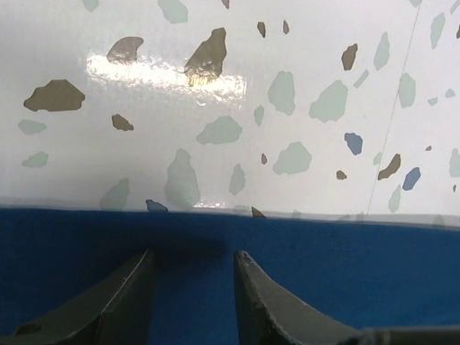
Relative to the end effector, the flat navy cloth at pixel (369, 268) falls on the right.
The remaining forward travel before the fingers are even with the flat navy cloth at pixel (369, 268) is 27 mm.
